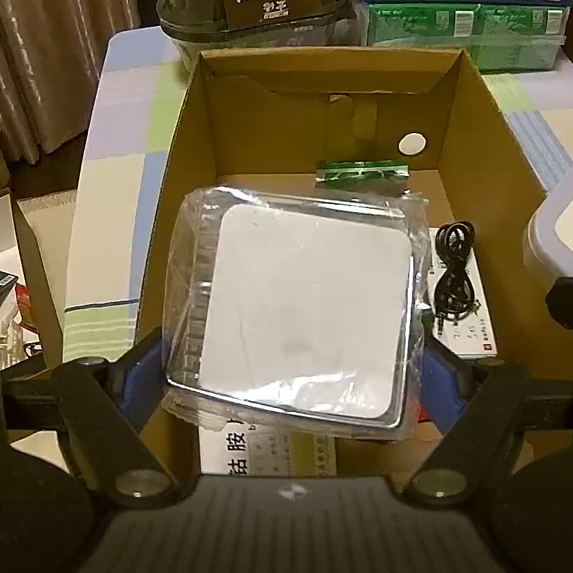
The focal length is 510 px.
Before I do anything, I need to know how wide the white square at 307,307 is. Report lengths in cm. Approx. 5.3 cm
